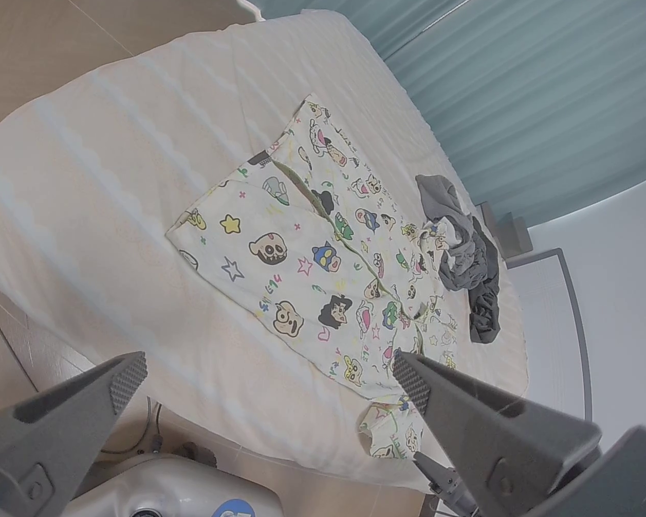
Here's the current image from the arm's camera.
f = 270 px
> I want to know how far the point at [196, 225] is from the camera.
Roughly 23 cm from the viewpoint.
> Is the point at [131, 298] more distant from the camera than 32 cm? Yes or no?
no
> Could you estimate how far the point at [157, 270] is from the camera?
Estimated at 20 cm.
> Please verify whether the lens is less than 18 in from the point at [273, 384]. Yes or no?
yes
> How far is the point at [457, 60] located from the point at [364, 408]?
Approximately 167 cm.
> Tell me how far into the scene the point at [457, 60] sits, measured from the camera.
Roughly 119 cm from the viewpoint.
